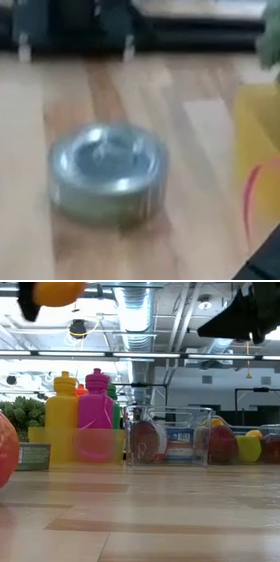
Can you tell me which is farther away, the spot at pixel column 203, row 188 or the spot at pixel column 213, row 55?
the spot at pixel column 213, row 55
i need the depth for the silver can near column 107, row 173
around 39.4 centimetres
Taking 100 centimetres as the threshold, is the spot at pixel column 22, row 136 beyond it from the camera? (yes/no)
no
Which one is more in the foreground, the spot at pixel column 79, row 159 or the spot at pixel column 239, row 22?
the spot at pixel column 79, row 159
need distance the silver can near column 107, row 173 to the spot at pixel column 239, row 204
around 10.7 centimetres
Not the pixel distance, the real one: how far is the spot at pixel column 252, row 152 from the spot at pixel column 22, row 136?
around 19.7 centimetres
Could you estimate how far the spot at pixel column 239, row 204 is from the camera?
around 42.3 centimetres
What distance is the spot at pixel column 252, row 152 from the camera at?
around 41.3 centimetres
